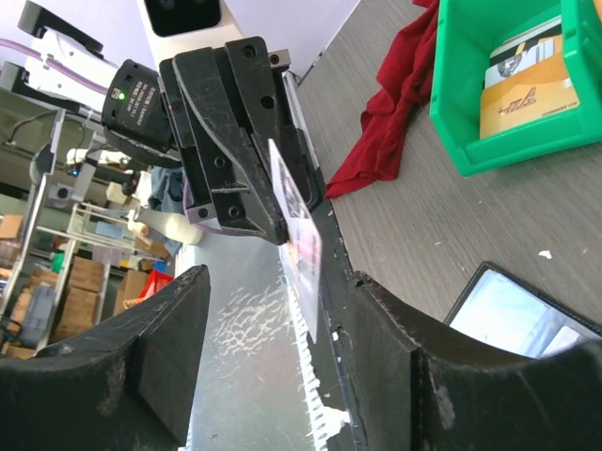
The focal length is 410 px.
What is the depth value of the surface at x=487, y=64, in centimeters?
41.4

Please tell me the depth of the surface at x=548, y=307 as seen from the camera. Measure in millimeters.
305

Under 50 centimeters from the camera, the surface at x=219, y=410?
Nope

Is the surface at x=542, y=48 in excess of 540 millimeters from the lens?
Nope

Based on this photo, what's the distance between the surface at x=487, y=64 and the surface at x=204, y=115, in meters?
0.331

